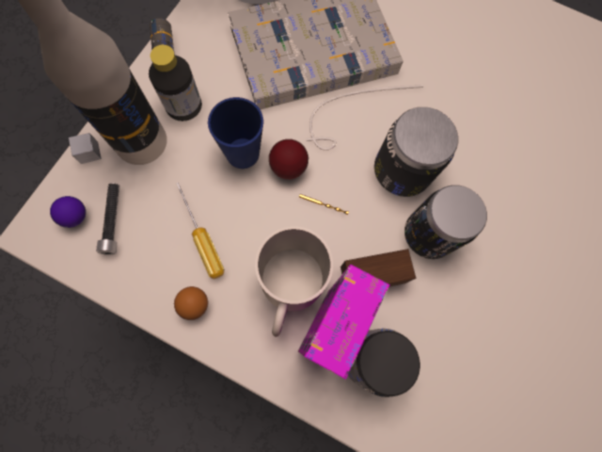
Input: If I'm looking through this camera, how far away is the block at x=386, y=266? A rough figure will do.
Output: Depth: 52 cm.
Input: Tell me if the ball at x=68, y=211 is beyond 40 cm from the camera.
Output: Yep
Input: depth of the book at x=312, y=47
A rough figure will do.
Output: Around 63 cm.
